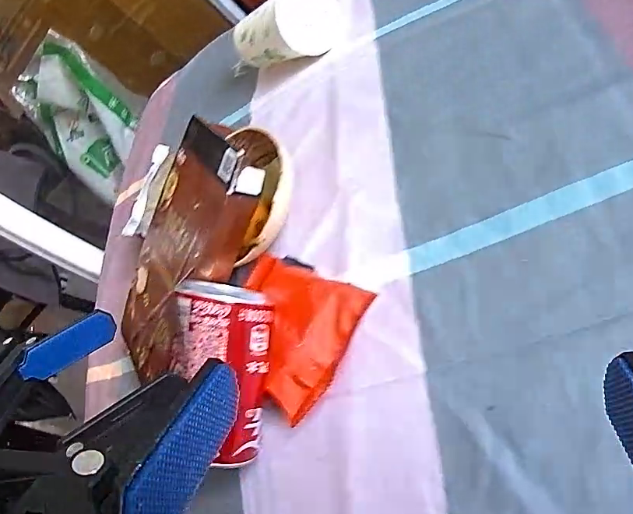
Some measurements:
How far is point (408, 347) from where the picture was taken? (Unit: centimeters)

The camera is 23.3 cm from point (408, 347).

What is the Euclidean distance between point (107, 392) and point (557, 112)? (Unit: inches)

About 16.5 in.

